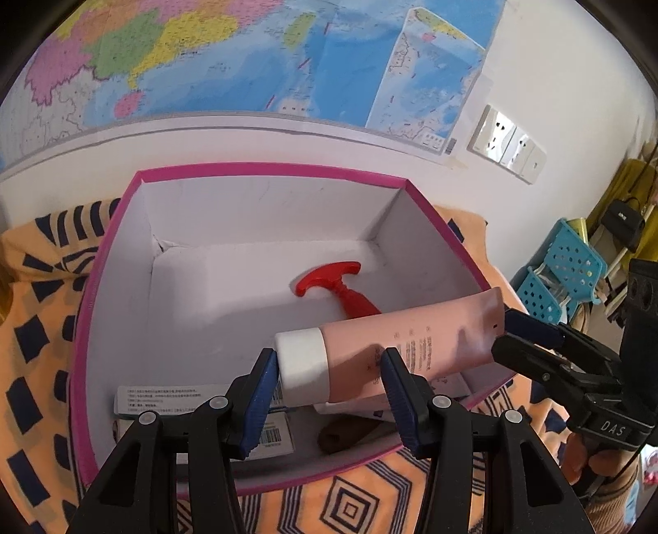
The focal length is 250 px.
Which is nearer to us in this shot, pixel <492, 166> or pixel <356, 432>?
Pixel <356, 432>
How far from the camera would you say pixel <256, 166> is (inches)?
About 8.1 inches
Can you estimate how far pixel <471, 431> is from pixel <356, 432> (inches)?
About 5.5 inches
